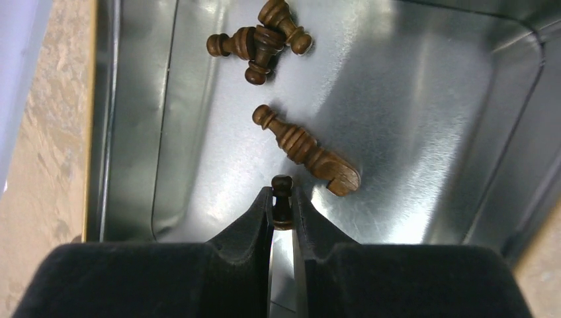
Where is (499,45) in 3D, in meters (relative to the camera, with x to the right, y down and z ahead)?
(0.092, -0.051, 0.122)

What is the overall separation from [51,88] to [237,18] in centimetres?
15.8

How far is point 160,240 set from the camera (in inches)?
7.97

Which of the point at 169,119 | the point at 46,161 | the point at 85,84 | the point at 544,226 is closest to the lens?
the point at 544,226

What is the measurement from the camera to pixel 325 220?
9.7cm

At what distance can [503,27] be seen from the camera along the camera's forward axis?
120 millimetres

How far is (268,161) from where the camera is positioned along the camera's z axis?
16.7cm

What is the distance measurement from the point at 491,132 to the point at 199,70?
15.4cm

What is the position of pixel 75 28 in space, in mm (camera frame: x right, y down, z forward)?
(-143, -91, 192)

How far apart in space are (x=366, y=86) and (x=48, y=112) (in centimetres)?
23.2

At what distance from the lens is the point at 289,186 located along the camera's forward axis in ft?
0.47

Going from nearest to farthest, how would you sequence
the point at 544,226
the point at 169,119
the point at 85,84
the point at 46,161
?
the point at 544,226 → the point at 169,119 → the point at 85,84 → the point at 46,161

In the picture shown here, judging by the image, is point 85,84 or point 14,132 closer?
point 85,84

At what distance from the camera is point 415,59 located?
0.13 metres

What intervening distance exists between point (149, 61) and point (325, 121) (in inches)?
3.99

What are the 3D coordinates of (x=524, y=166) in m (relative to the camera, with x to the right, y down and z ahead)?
(0.111, 0.001, 0.132)

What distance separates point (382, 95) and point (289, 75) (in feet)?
0.16

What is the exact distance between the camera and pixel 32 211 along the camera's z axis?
0.25m

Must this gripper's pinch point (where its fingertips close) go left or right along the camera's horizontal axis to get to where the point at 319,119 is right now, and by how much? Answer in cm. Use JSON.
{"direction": "right", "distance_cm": 1.9}

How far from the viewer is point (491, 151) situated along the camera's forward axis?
132 millimetres

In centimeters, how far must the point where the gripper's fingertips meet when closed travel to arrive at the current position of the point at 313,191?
2.2

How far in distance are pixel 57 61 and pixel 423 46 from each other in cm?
23.8

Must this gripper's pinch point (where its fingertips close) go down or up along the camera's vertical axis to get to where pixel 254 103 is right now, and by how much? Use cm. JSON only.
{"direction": "up", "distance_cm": 4.9}

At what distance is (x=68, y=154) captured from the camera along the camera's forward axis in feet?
0.71

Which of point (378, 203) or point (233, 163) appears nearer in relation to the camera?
point (378, 203)

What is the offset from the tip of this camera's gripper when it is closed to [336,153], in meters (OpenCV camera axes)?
(0.029, -0.021, 0.004)

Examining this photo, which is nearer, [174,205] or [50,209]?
[174,205]
